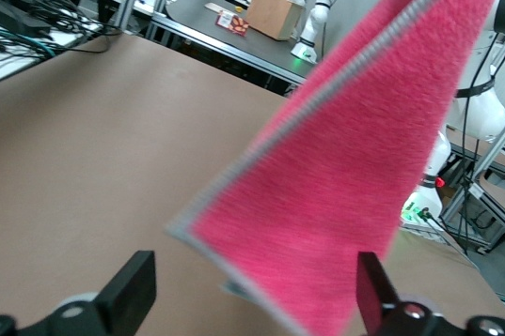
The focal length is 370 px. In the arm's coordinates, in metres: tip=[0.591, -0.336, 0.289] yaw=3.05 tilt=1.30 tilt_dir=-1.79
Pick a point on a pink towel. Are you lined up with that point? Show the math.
Pink towel: at (316, 193)
Going straight down, the gripper lands at: (257, 260)
Gap right in the image ≈ 0.012 m
Gap up in the image ≈ 0.009 m
Image right, in the arm's axes = (cos(yaw), sin(yaw)) = (cos(3.05), sin(3.05)) = (-0.996, 0.091)
Image up, in the arm's axes = (-sin(yaw), cos(yaw)) = (-0.091, -0.996)
Move = gap right × image right + gap up × image up = 0.012 × (-0.996, 0.091) + 0.009 × (-0.091, -0.996) = (-0.013, -0.008) m
New position = tip + move = (0.591, -0.336) + (-0.013, -0.008) = (0.578, -0.344) m
Length of the move = √((-0.013)² + (-0.008)²) = 0.015 m
Lined up (within 0.02 m)? 0.015 < 0.02, so yes
